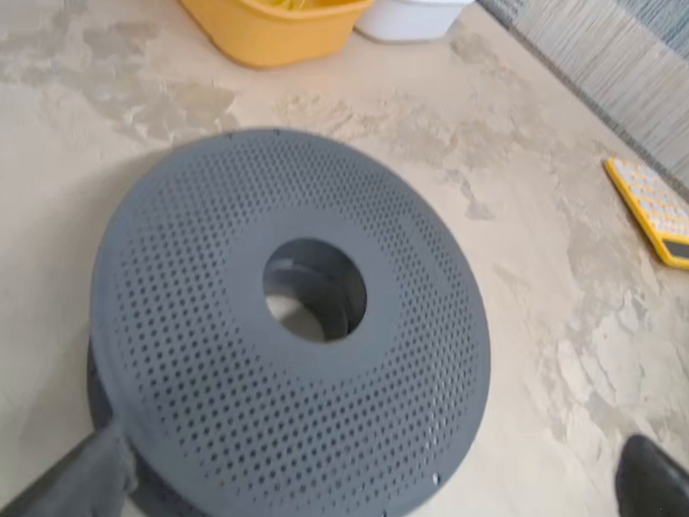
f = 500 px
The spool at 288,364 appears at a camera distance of 23.1 cm.
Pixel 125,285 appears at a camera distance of 22.3 cm.
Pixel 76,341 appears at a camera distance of 27.0 cm.
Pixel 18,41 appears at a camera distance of 34.5 cm.
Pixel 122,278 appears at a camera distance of 22.2 cm.
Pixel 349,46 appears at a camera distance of 49.4 cm.
